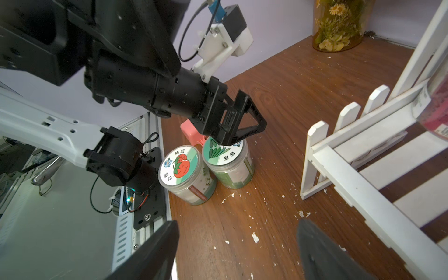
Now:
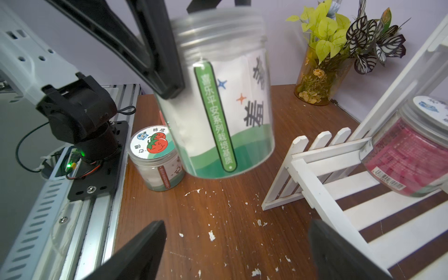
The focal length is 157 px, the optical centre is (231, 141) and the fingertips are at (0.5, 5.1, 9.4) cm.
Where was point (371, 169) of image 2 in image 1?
[433, 128]
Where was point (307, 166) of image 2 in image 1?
[335, 153]
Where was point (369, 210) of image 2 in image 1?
[436, 191]
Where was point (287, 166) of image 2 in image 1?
[310, 159]
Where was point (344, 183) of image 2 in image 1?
[392, 160]
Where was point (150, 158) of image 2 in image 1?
[178, 182]
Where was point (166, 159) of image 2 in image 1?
[193, 179]
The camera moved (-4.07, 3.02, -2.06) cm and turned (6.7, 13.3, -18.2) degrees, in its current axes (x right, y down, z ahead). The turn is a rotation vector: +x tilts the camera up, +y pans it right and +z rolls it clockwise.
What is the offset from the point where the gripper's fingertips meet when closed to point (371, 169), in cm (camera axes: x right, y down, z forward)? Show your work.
Match in image 1: (433, 128)
Lens distortion: small, but non-square pixels can throw off triangulation
Depth ~ 21.0 cm
Right of the camera ~ 18.6 cm
Down from the camera ~ 3.6 cm
From the fingertips = (right, down, depth) - fingertips = (18.6, 3.6, 21.0) - (0.5, 5.1, 9.4) = (18.1, -1.5, 11.6) cm
Is that point where the fingertips would close? no
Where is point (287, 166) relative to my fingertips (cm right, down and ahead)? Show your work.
Match in image 1: (310, 159)
Lens distortion: small
Without the rotation = (310, 159) rotated by (-6.7, -13.3, 18.2) degrees = (259, 193)
Shift in x = 259 - 287 = -28 px
Pixels from centre = 259 - 231 = 28 px
Depth = (focal length * move right - pixels from centre * move ahead) / shift = (157 * (-4.07) - 28 * (-2.06)) / (-28) = (-638.99 - (-57.68)) / (-28) = -581.31 / (-28) = 20.8 cm
Right of the camera ~ 7.4 cm
Down from the camera ~ 3.1 cm
From the fingertips = (right, down, depth) - fingertips = (7.4, 3.1, 20.8) - (0.5, 5.1, 9.4) = (6.9, -2.0, 11.4) cm
Is that point where the fingertips would close? no
